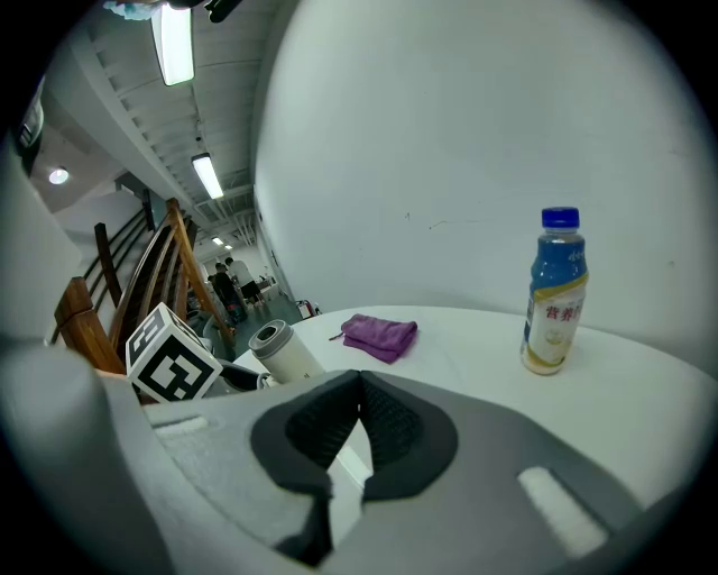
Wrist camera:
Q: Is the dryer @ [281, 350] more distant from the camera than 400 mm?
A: no
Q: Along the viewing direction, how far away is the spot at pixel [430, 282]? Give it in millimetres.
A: 429
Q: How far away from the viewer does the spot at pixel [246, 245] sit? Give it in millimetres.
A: 4195
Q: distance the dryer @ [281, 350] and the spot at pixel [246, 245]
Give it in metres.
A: 5.194
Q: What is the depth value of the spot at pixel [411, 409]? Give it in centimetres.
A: 6.0
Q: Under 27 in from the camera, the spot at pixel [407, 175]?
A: yes
